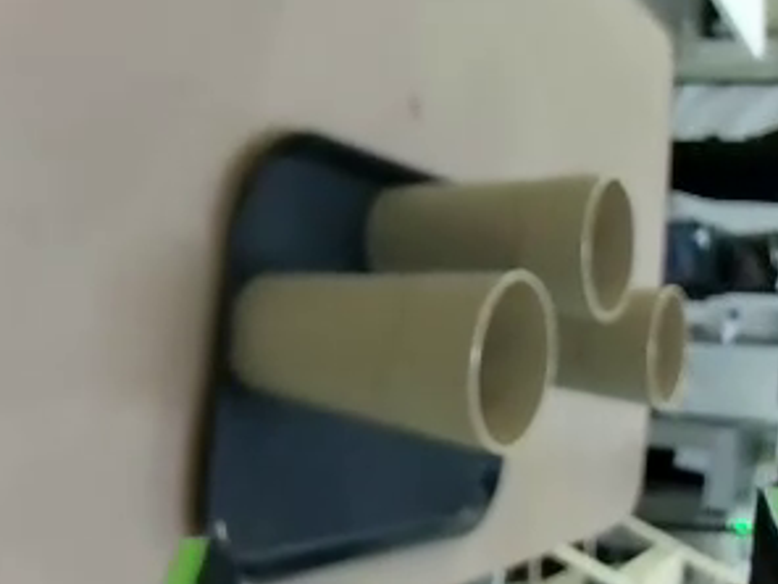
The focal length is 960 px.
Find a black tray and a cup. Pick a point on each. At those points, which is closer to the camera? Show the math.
Black tray: pixel (306, 487), depth ≈ 56.9 cm
Cup: pixel (434, 356), depth ≈ 43.6 cm
Comparison: 43.6 < 56.9
Closer to the camera: cup
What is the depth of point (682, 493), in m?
2.363
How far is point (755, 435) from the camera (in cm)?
238.0
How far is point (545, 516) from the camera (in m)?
0.875
